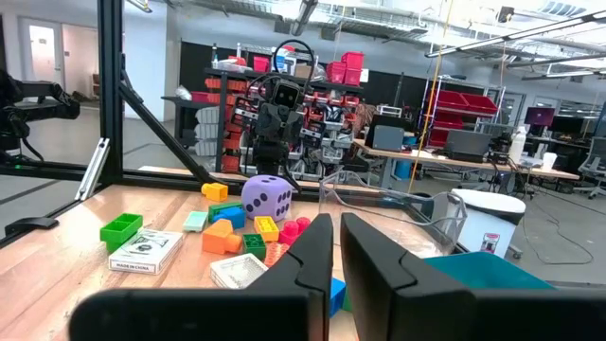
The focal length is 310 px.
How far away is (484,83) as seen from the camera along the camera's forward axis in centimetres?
519.2

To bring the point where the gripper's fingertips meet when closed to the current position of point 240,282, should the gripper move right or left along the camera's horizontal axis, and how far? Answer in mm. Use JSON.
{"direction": "left", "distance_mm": 93}

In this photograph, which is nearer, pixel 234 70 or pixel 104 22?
pixel 104 22

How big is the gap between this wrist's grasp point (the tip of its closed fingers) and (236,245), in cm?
40.1

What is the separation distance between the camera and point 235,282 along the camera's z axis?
386mm

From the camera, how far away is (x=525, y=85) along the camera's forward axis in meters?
5.158

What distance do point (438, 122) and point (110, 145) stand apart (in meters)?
4.810

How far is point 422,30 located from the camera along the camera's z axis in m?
4.621

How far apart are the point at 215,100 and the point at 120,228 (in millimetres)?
2460

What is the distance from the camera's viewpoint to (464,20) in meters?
3.989

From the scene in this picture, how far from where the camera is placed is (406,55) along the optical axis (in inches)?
198.70

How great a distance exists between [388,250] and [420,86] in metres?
5.596

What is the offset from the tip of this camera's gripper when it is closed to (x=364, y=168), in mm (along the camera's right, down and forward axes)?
(740, -56, 3789)

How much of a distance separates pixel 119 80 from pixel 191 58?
15.351 ft

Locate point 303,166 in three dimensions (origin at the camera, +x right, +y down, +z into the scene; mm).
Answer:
(-11, -38, 2413)

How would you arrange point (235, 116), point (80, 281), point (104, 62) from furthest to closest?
point (104, 62)
point (235, 116)
point (80, 281)

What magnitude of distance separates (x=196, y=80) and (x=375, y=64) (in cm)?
291.8

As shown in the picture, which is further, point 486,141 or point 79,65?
point 79,65

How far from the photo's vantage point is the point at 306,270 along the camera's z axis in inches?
2.52

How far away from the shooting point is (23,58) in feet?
14.787

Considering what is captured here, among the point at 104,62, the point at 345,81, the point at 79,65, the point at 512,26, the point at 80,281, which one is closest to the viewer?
the point at 80,281

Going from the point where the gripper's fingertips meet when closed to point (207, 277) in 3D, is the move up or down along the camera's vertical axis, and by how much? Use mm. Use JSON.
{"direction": "down", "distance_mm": 127}

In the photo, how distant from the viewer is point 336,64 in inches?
90.77

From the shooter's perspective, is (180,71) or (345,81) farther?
(180,71)

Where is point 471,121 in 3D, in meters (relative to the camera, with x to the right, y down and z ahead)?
(2.664, -0.791, 4.887)

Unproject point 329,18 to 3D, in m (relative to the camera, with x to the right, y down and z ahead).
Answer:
(0.365, -2.225, 4.450)

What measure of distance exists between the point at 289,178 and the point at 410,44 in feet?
16.580
